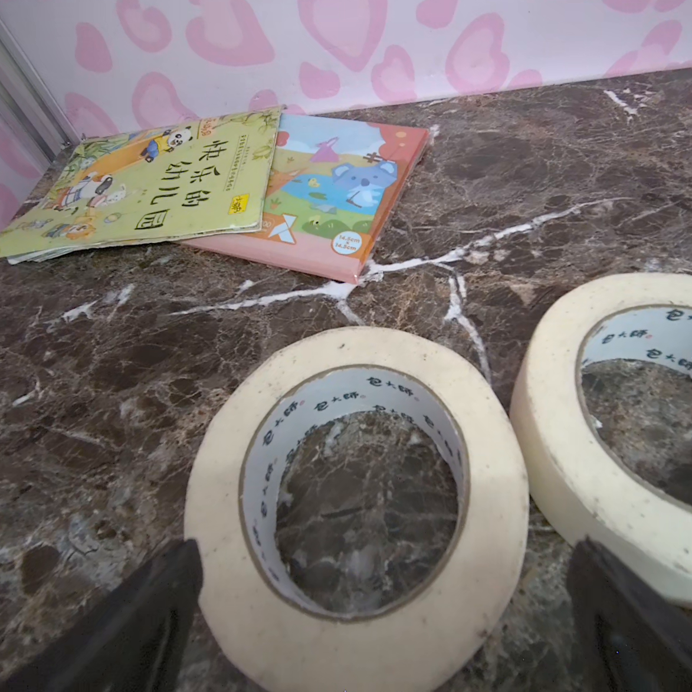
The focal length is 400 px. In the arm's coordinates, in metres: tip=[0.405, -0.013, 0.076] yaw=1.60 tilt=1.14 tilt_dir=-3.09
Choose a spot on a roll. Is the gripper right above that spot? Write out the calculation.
Roll: at (298, 646)
Spot straight below the gripper: (394, 598)
Gap right in the picture ≈ -0.025 m
Gap up in the picture ≈ -0.014 m
Picture right, in the arm's axes = (cos(yaw), sin(yaw)) = (cos(1.60), sin(1.60)) = (-0.029, 1.000)
Picture up, in the arm's axes = (-sin(yaw), cos(yaw)) = (-1.000, -0.029)
Move = gap right × picture right + gap up × picture up = -0.025 × (-0.029, 1.000) + (-0.014) × (-1.000, -0.029) = (0.015, -0.025) m
New position = tip + move = (0.405, -0.013) + (0.015, -0.025) = (0.420, -0.038) m
Length of the move = √(0.015² + (-0.025)²) = 0.029 m
Lined up (within 0.02 m)? 0.029 ≥ 0.02, so no
